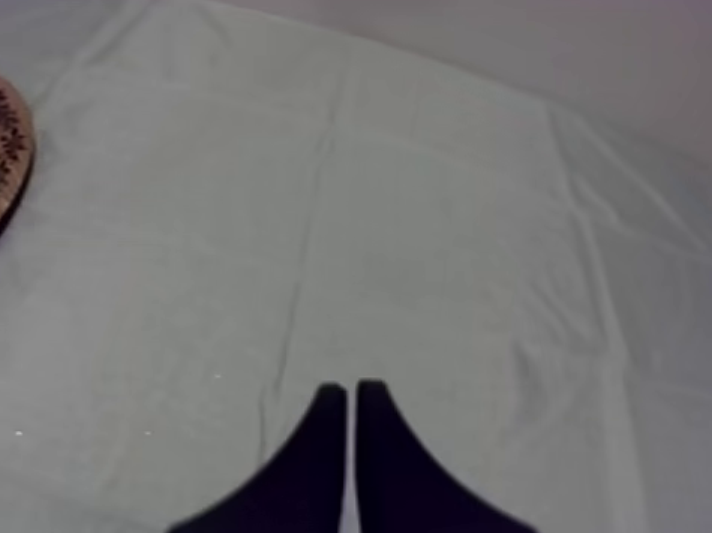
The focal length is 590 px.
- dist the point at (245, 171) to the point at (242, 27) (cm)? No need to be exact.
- Around 23 centimeters, point to point.
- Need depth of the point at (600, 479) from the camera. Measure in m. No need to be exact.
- Roughly 0.29 meters.
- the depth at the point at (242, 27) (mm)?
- Its depth is about 557 millimeters.
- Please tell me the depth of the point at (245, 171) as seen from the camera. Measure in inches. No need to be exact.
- The depth is 16 inches.
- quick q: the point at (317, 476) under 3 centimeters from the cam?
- no
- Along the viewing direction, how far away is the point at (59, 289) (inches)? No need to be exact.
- It's about 12 inches away.
